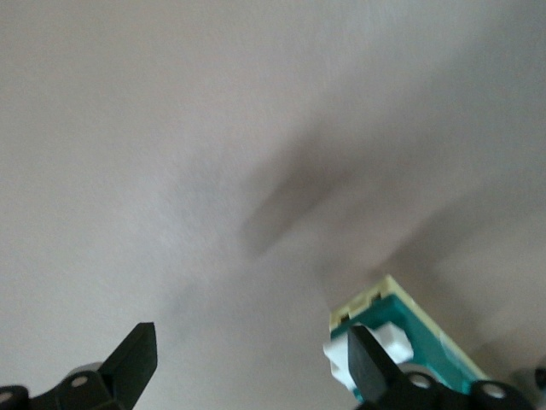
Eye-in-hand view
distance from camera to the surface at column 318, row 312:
0.200 meters
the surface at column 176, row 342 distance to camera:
0.232 meters
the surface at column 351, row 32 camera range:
0.145 meters
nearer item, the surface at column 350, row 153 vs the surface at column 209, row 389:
the surface at column 350, row 153
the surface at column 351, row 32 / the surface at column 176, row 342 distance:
0.220 meters
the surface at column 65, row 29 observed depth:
0.169 meters
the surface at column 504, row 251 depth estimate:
0.166 meters
